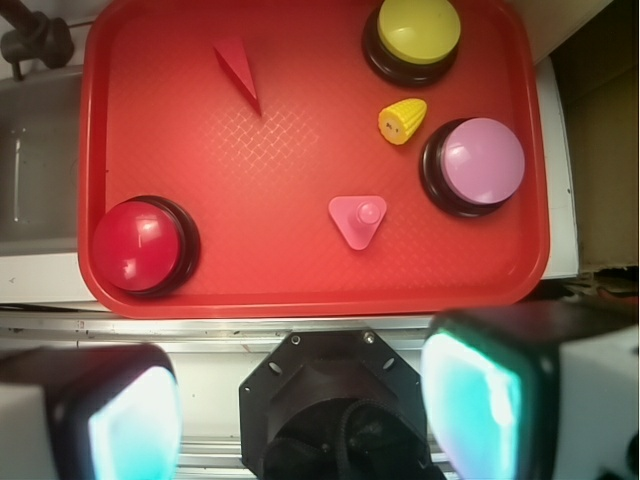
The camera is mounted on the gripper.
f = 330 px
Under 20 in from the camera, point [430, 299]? yes
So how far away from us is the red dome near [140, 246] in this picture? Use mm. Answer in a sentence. Looking through the camera, the red dome near [140, 246] is about 269 mm away.
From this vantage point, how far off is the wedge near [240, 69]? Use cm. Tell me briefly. The wedge near [240, 69] sits 29.6 cm from the camera.
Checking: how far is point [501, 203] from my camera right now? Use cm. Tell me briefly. The depth of point [501, 203] is 28.5 cm.
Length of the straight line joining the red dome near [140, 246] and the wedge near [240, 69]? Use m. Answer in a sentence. The real-world distance between the red dome near [140, 246] and the wedge near [240, 69] is approximately 0.181 m.
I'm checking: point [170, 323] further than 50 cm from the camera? no
